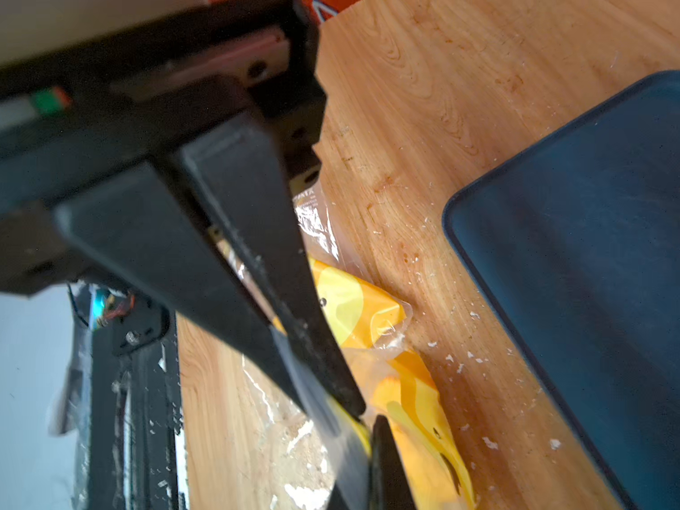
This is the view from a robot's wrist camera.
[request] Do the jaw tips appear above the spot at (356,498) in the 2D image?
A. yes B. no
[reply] A.
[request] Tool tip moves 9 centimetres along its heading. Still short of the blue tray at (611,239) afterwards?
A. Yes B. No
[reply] A.
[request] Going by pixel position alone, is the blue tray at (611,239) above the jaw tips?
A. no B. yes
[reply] B.
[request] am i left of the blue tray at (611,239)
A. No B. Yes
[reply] B.
